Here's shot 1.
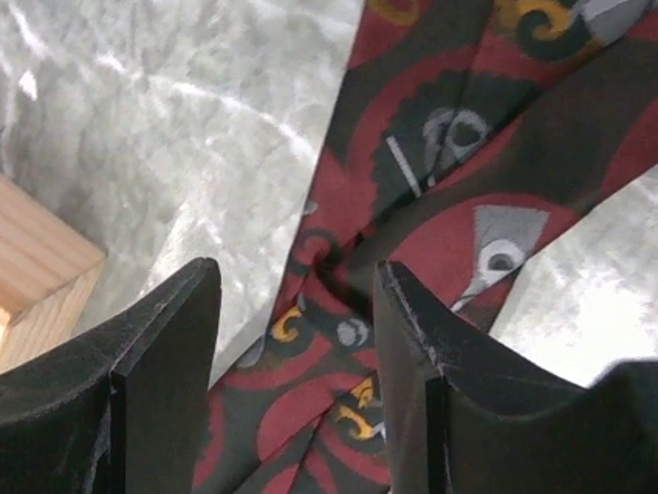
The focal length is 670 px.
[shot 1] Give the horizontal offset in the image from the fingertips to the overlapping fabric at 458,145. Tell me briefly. 4.4 centimetres right.
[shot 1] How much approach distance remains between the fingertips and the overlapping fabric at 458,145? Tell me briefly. Looks like 4.9 centimetres.
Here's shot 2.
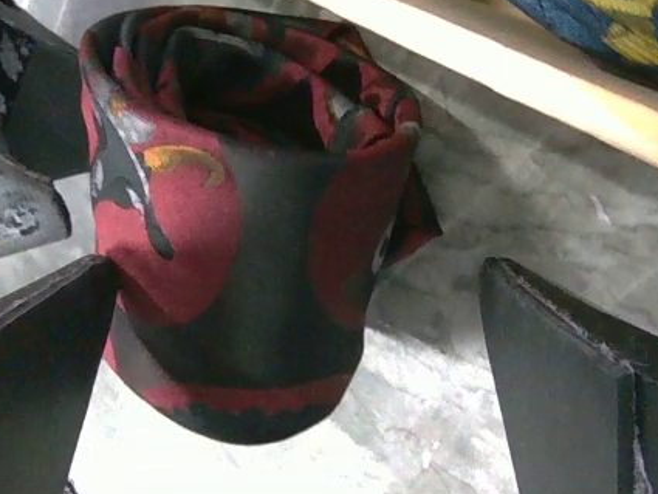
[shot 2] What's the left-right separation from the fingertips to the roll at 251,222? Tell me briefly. Around 0.7 centimetres left.
